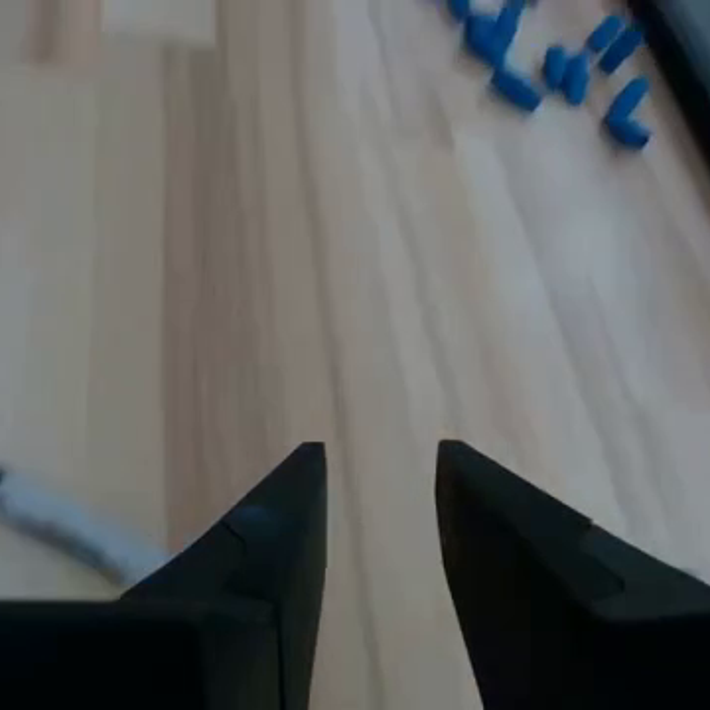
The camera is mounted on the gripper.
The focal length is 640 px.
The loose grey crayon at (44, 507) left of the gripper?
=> yes
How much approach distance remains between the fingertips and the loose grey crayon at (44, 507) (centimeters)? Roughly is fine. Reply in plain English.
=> The approach-axis offset between the TCP and the loose grey crayon at (44, 507) is 3 cm.
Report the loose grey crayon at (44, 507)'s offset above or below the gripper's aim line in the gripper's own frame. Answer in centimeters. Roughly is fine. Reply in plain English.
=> The TCP, moving up or down in the gripper's own frame to center on the loose grey crayon at (44, 507), needs to go 3 cm down.
